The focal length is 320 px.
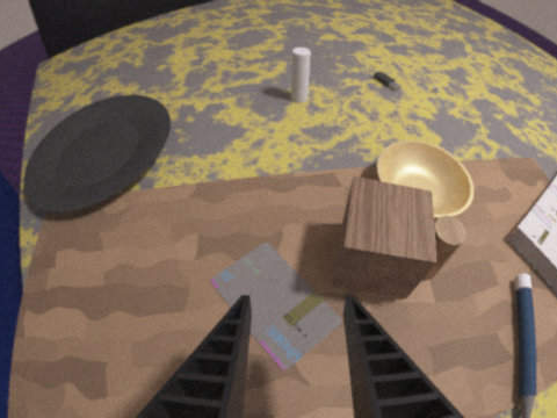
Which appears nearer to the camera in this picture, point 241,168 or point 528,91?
point 241,168

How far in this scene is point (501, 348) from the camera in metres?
0.19

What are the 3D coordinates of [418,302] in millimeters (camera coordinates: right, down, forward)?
(103, 70, 218)

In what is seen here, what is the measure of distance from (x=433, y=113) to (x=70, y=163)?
0.44 metres

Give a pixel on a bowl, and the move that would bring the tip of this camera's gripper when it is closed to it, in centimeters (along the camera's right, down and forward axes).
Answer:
[428,174], offset (13.7, -7.6, 15.0)

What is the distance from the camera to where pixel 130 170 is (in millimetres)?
289

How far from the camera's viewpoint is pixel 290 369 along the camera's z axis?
0.19 metres

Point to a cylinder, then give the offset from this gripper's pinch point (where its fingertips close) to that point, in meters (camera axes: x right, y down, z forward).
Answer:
[446, 242], offset (0.099, -0.021, 0.049)

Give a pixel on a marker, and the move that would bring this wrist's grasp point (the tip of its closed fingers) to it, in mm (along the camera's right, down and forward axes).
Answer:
(526, 345), offset (174, 60, 37)

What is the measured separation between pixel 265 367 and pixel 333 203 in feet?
0.48

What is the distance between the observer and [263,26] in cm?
53.0

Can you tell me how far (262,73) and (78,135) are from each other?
25.5cm

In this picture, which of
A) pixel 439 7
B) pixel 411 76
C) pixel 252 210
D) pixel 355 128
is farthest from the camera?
pixel 439 7

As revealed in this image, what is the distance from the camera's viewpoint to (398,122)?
0.35 meters

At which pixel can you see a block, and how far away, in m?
(385, 238), 0.186 m

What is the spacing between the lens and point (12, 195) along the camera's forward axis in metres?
0.66

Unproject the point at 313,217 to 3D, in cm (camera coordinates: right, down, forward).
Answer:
(2.9, 0.7, 26.7)

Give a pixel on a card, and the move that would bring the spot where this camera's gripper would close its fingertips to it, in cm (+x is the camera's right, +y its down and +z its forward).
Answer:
[277,304], offset (-0.9, 2.5, 8.2)

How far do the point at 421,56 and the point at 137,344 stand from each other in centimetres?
55.7

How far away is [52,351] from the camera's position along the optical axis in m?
0.19

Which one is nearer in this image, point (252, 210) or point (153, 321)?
point (153, 321)

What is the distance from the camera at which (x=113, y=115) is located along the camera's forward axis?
0.35 m

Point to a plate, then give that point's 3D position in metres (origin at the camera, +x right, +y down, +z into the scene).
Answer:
(95, 152), at (-0.205, -0.062, 0.319)
